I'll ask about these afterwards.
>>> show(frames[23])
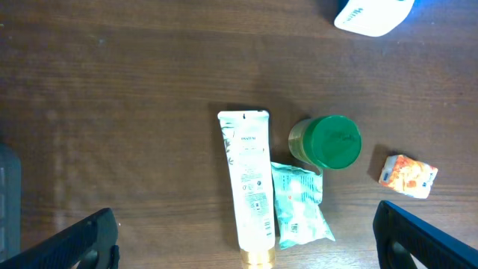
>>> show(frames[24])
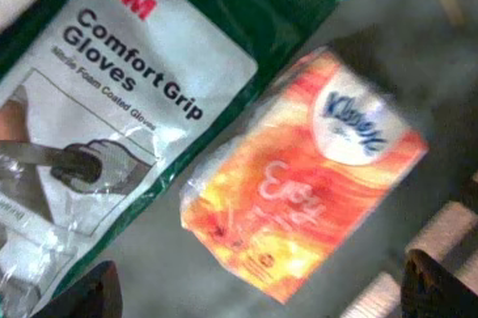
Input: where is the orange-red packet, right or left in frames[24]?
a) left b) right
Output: b
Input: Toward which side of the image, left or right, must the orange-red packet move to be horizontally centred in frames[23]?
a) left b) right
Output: a
